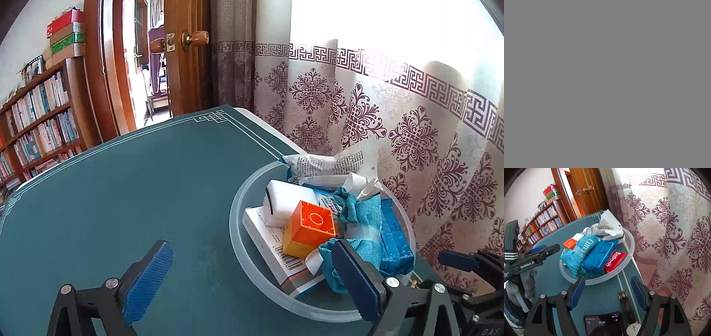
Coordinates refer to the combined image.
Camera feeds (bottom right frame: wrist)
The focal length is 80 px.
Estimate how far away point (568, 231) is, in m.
0.44
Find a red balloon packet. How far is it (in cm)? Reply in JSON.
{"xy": [615, 261], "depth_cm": 17.4}
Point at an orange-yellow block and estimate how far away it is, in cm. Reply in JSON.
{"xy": [570, 244], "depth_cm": 19.0}
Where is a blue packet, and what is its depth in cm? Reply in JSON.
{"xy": [598, 257], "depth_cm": 15.6}
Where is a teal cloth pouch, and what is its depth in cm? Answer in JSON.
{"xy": [581, 250], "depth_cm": 16.0}
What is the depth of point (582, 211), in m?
1.69
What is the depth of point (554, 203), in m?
0.86
